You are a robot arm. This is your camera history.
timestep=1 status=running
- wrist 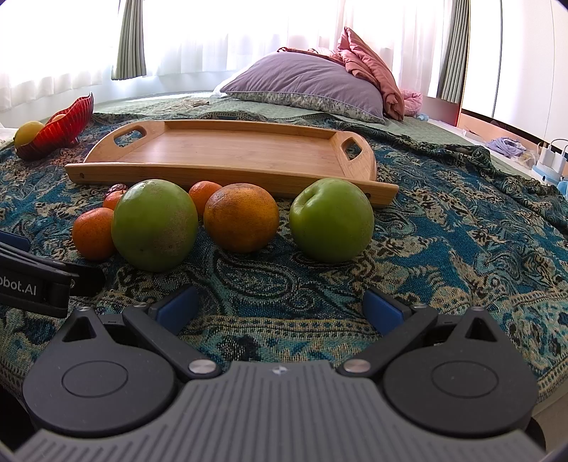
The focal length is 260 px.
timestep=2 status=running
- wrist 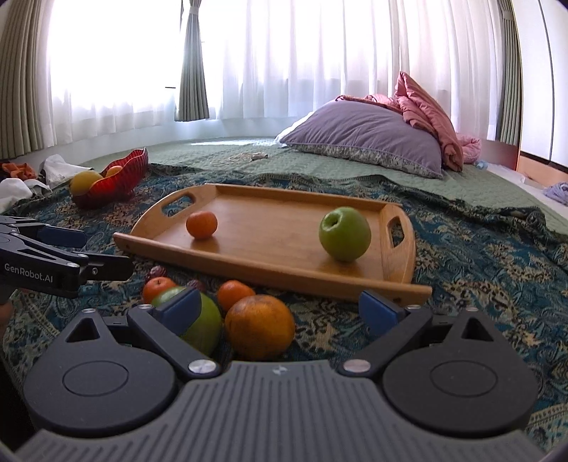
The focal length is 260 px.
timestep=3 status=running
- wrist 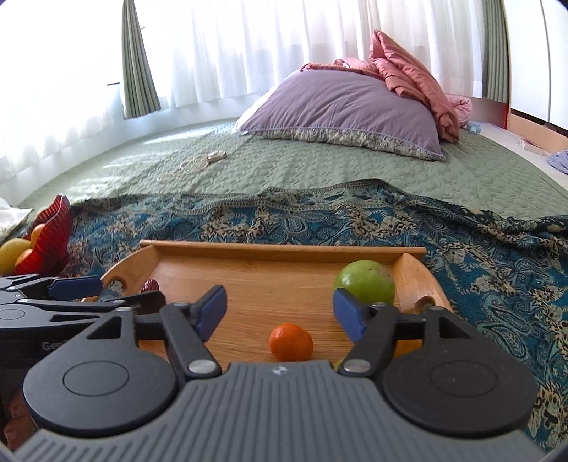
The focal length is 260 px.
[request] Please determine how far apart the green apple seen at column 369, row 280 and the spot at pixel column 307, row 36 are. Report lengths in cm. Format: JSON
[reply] {"value_cm": 143.7}
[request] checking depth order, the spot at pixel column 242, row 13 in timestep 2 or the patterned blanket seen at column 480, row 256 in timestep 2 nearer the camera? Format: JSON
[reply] {"value": "patterned blanket seen at column 480, row 256 in timestep 2"}
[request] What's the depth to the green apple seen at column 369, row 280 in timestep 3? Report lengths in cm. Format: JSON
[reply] {"value_cm": 20.4}
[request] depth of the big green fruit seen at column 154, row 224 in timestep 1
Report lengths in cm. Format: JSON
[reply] {"value_cm": 13.6}
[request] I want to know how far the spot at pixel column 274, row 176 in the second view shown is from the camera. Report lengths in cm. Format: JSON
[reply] {"value_cm": 60.5}
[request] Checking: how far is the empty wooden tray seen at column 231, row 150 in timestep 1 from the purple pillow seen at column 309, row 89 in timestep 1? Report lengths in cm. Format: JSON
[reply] {"value_cm": 69.2}
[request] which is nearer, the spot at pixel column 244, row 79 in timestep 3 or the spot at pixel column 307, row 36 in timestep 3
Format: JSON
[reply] {"value": "spot at pixel column 307, row 36 in timestep 3"}
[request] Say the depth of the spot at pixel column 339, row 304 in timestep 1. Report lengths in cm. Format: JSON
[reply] {"value_cm": 14.2}
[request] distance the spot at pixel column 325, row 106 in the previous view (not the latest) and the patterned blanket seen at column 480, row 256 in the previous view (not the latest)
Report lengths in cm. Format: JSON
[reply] {"value_cm": 100.4}
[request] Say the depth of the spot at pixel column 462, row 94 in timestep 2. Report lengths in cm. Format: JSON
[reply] {"value_cm": 121.1}
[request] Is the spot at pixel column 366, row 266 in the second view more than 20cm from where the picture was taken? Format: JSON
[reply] {"value": true}
